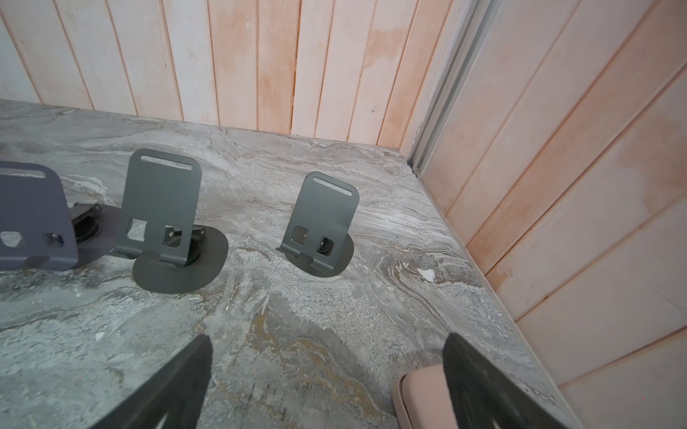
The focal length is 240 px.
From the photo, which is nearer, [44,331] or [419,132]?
[44,331]

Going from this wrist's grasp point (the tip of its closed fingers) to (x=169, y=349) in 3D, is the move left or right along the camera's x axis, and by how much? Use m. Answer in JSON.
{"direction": "left", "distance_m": 0.121}

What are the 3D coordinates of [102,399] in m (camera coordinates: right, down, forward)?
(-0.150, 0.119, 0.161)

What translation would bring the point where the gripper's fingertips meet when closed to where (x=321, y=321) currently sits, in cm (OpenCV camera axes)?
(-0.4, 4.7, 13.1)

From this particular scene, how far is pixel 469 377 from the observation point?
0.255 feet

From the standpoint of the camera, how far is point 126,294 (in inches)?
8.36

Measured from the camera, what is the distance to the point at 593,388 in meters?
0.24

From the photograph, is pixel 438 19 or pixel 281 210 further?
pixel 438 19

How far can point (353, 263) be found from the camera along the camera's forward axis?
0.28 meters

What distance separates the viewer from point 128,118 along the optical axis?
432mm

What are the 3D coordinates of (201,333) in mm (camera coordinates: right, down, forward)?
(-103, 96, 200)

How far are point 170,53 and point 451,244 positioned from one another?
52.1 centimetres

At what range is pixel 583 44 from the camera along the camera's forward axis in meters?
0.27

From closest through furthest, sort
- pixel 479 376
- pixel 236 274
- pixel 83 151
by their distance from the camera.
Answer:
pixel 479 376 < pixel 236 274 < pixel 83 151

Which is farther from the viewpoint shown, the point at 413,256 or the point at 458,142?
the point at 458,142

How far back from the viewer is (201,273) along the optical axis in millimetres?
238

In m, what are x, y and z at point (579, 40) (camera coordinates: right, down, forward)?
(0.287, -0.180, 0.272)

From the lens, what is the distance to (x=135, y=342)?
0.615 feet

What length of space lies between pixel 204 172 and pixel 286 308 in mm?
237

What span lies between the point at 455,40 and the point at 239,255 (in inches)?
18.99

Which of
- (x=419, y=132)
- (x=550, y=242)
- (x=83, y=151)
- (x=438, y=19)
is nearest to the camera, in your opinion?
(x=550, y=242)

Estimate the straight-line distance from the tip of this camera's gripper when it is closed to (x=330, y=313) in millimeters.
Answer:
145

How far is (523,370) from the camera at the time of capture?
0.22 m

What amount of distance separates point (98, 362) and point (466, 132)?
53.8 cm

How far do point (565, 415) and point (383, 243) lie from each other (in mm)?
209

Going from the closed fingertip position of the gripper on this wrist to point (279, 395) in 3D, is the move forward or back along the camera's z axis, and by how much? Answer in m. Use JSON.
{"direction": "forward", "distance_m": 0.085}

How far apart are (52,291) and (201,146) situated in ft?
0.86
